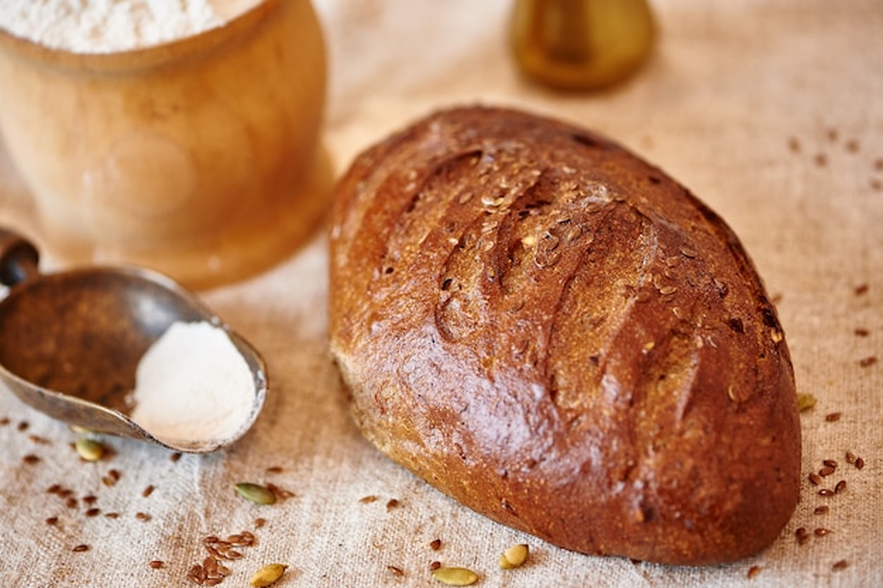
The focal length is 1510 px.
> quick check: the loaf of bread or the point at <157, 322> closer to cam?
The loaf of bread.
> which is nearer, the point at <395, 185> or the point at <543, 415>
The point at <543, 415>.
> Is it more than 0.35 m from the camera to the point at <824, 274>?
Yes.
